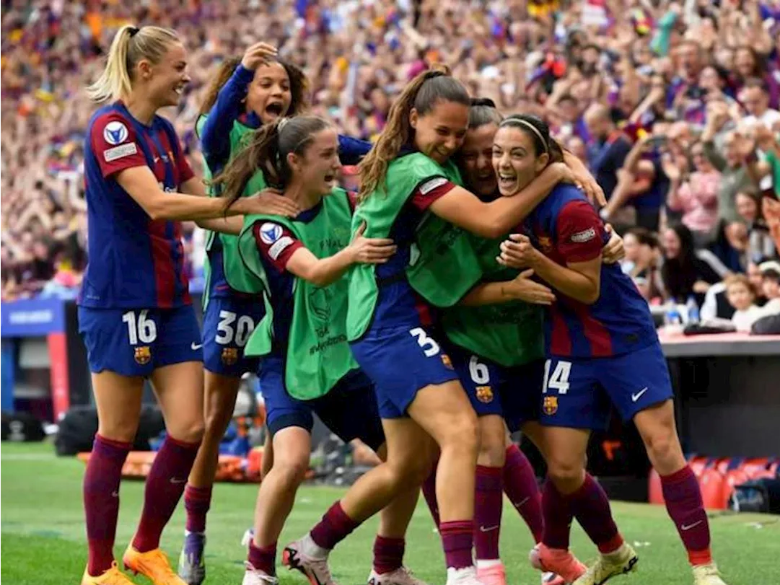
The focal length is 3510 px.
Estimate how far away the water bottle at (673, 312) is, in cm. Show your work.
Edge pixels: (670, 299), (671, 325)
Actual size ≈ 20.5 cm
Apparent size = √((671 − 670)² + (325 − 299)²) = 26 px
Distance = focal length × actual size / apparent size = 3510 × 20.5 / 26 = 2767.5 cm
